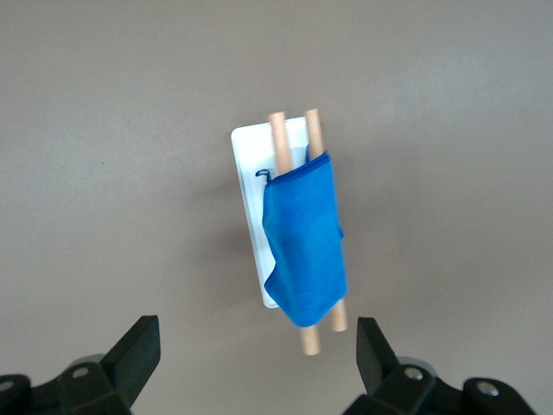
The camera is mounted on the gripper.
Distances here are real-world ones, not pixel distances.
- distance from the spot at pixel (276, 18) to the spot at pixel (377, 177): 24.1 centimetres
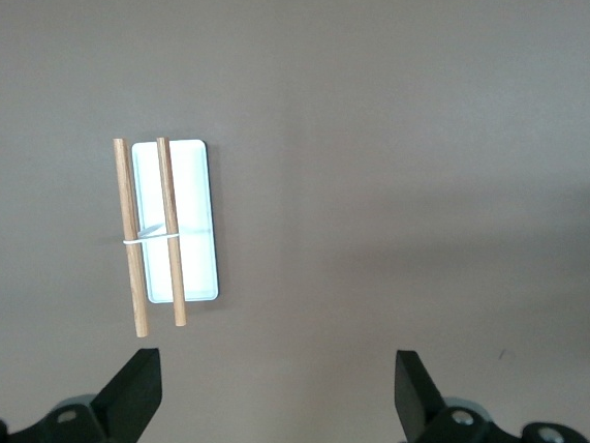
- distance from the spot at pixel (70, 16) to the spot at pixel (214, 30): 20.0 centimetres
